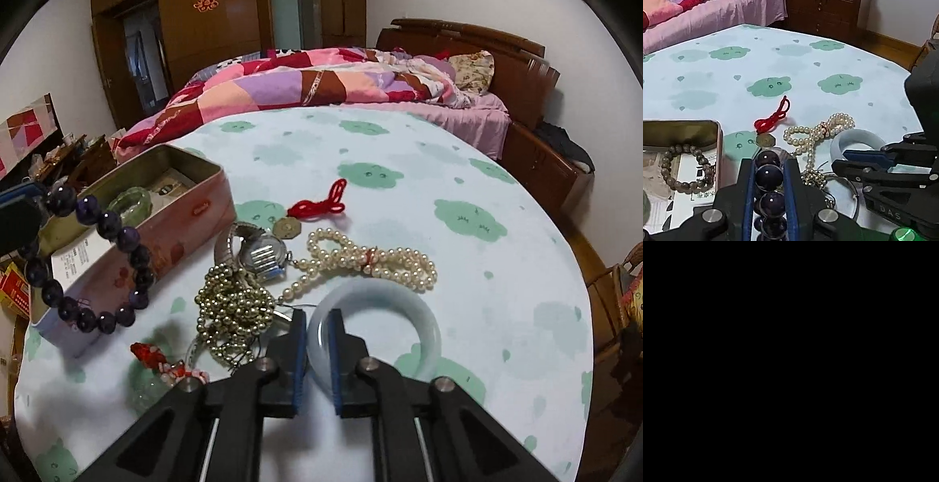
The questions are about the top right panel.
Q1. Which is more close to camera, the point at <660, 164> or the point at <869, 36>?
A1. Of the point at <660, 164> and the point at <869, 36>, the lower depth value goes to the point at <660, 164>.

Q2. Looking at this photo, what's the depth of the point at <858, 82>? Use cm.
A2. Relative to the camera, the point at <858, 82> sits at a depth of 38.6 cm.

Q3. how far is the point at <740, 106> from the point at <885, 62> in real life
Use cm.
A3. The distance of the point at <885, 62> from the point at <740, 106> is about 27.3 cm.

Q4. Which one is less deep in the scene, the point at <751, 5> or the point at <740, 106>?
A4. Between the point at <751, 5> and the point at <740, 106>, the one that comes first in depth is the point at <740, 106>.

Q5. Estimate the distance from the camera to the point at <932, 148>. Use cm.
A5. The camera sees the point at <932, 148> at a depth of 20.0 cm.

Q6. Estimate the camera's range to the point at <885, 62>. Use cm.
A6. The point at <885, 62> sits 43.1 cm from the camera.

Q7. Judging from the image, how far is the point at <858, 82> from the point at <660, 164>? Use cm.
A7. The estimated distance from the point at <660, 164> to the point at <858, 82> is 30.3 cm.

